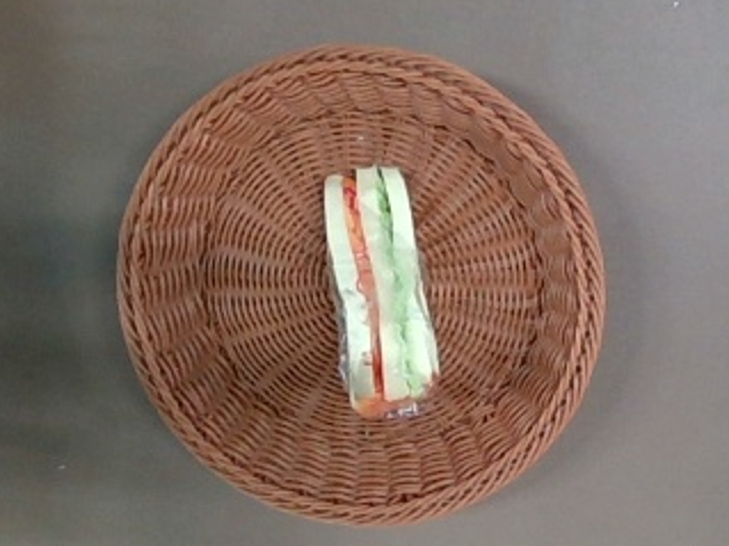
How far back from the lens is pixel <396, 405>?
Options: 23.9 cm | 47.5 cm
47.5 cm
how far away is pixel <197, 314> from the camera in this shot
Options: 59.4 cm | 229.4 cm | 93.2 cm | 146.3 cm
59.4 cm
What's the range from the camera to pixel <161, 115>?
Options: 59.2 cm | 91.9 cm
59.2 cm
From where this photo was taken, how far away is pixel <462, 247>?
Options: 55.7 cm | 25.6 cm | 11.7 cm | 121.5 cm
55.7 cm
Would pixel <499, 92> be more than 20 cm from the camera in this shot?
Options: No | Yes
Yes
What depth does the camera see pixel <71, 19> at?
Options: 59.2 cm | 120.2 cm
59.2 cm
How far does pixel <517, 279> lie from the point of view of this shot?
Options: 55.5 cm | 22.1 cm | 35.0 cm | 88.1 cm
55.5 cm
Any idea how far pixel <517, 279> is from pixel <197, 314>?
Options: 10.8 cm | 39.7 cm | 20.7 cm
20.7 cm
